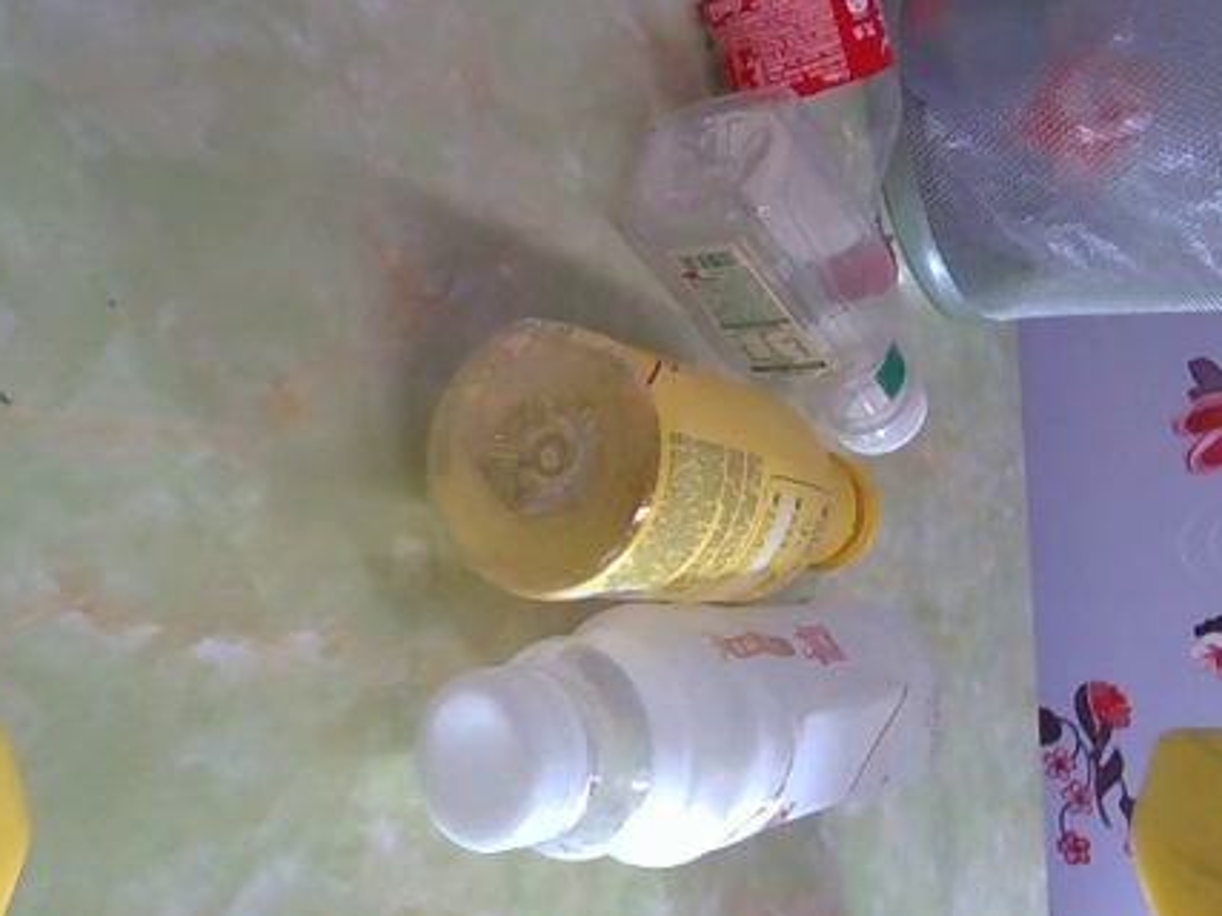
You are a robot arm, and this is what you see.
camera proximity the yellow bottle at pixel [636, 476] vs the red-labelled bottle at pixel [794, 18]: the yellow bottle
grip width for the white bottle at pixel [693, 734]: 2.5in
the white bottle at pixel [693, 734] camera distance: 10.8in
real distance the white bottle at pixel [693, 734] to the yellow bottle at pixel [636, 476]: 2.9in
